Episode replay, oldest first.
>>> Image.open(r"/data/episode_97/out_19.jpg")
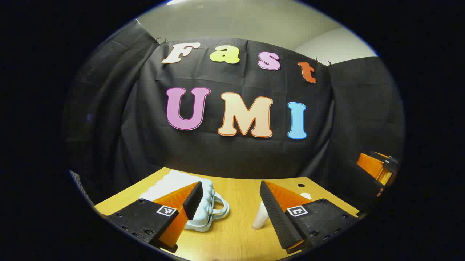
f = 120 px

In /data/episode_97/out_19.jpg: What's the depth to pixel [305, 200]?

approx. 7.4 centimeters

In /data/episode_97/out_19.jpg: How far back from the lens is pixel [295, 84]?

approx. 59.8 centimeters

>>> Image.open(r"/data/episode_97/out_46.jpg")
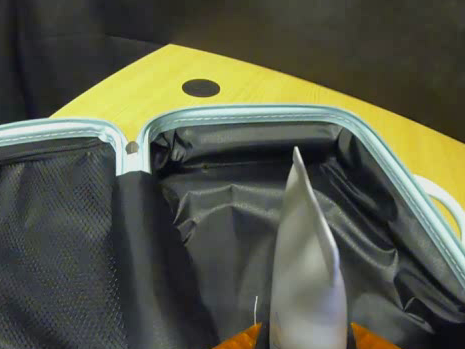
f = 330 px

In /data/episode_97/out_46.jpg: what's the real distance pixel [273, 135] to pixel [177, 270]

approx. 17.5 centimeters

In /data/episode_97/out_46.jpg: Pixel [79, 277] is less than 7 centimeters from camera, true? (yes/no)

no

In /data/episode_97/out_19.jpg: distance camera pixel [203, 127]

approx. 58.5 centimeters

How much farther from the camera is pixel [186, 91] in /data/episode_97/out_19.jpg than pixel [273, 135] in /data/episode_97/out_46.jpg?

26.7 centimeters

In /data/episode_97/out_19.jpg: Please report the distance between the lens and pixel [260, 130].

approx. 59.1 centimeters

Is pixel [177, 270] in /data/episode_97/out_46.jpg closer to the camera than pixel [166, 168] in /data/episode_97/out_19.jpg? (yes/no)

yes

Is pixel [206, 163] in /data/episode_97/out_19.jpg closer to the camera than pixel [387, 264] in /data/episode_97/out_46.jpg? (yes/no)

no

